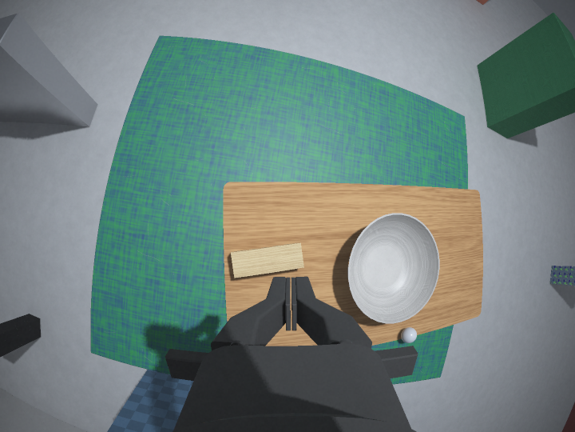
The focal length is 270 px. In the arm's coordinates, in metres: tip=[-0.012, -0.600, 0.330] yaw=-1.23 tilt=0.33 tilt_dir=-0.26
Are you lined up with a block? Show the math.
Block: pixel (267, 260)
Spot straight below the gripper: (256, 257)
Offset right in the image: about 0.017 m
Offset up in the image: about -0.004 m
Image right, in the arm's axes = (cos(yaw), sin(yaw)) = (cos(-1.23), sin(-1.23)) = (0.334, -0.942)
Image up, in the arm's axes = (-sin(yaw), cos(yaw)) = (0.942, 0.334)
Move = offset right * image right + offset up * image up = 0.017 * (0.334, -0.942) + (-0.004) * (0.942, 0.334) = (0.002, -0.017) m
Target = tip + move = (-0.012, -0.600) + (0.002, -0.017) = (-0.010, -0.617) m
Length of the move = sqrt(0.002^2 + (-0.017)^2) = 0.017 m
Lined up (within 0.02 m)? 0.017 < 0.02, so yes
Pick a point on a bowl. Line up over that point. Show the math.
Bowl: pixel (394, 268)
Spot straight below the gripper: (256, 257)
Offset right in the image: about 0.260 m
Offset up in the image: about -0.032 m
Image right, in the arm's axes = (cos(yaw), sin(yaw)) = (cos(-1.23), sin(-1.23)) = (0.334, -0.942)
Image up, in the arm's axes = (-sin(yaw), cos(yaw)) = (0.942, 0.334)
Move = offset right * image right + offset up * image up = 0.260 * (0.334, -0.942) + (-0.032) * (0.942, 0.334) = (0.057, -0.256) m
Target = tip + move = (-0.012, -0.600) + (0.057, -0.256) = (0.045, -0.856) m
Length of the move = sqrt(0.057^2 + (-0.256)^2) = 0.262 m
Lined up to begin with (within 0.02 m)? 0.262 >= 0.02, so no
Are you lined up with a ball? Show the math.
Ball: pixel (409, 335)
Spot straight below the gripper: (256, 257)
Offset right in the image: about 0.286 m
Offset up in the image: about -0.165 m
Image right, in the arm's axes = (cos(yaw), sin(yaw)) = (cos(-1.23), sin(-1.23)) = (0.334, -0.942)
Image up, in the arm's axes = (-sin(yaw), cos(yaw)) = (0.942, 0.334)
Move = offset right * image right + offset up * image up = 0.286 * (0.334, -0.942) + (-0.165) * (0.942, 0.334) = (-0.060, -0.325) m
Target = tip + move = (-0.012, -0.600) + (-0.060, -0.325) = (-0.072, -0.925) m
Length of the move = sqrt((-0.060)^2 + (-0.325)^2) = 0.330 m
Lined up (within 0.02 m)? 0.330 >= 0.02, so no
